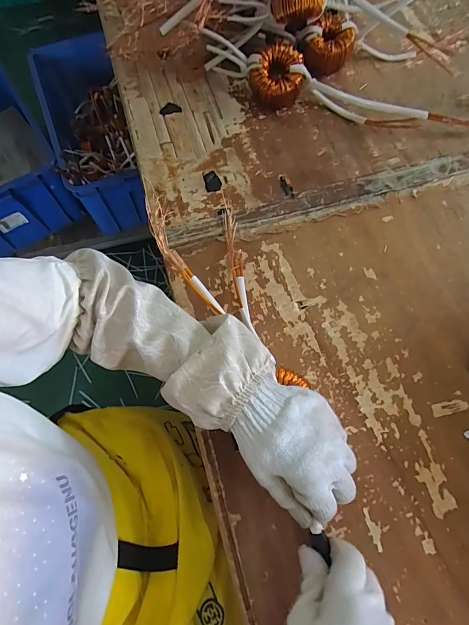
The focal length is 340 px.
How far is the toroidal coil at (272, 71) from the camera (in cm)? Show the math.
Edge pixels: (276, 42), (275, 109)
True size ≈ 10.2 cm
Apparent size = √((276 − 275)² + (109 − 42)²) = 67 px
Distance = focal length × true size ÷ apparent size = 340 × 10.2 ÷ 67 = 51.8 cm
